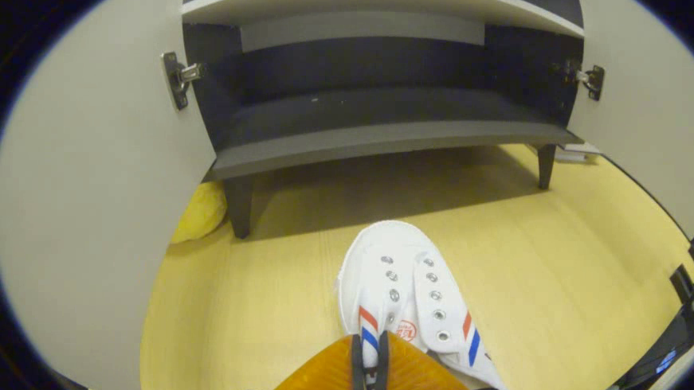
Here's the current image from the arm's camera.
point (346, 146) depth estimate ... 23.2 cm
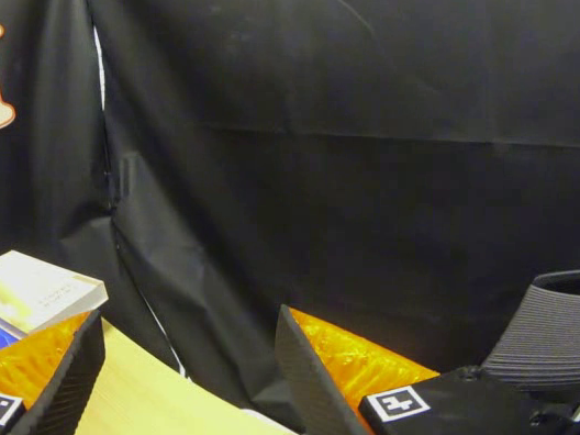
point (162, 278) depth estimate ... 85.2 cm
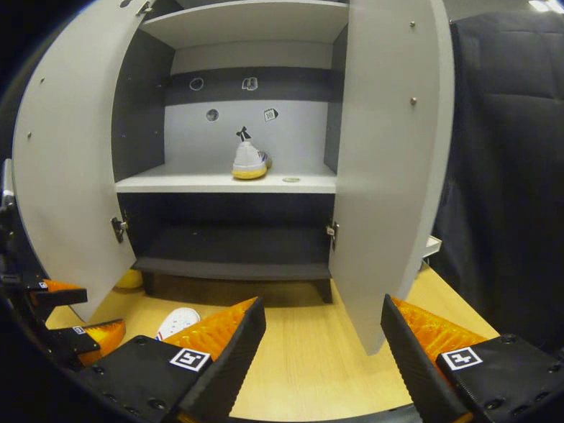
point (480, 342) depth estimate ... 5.9 cm
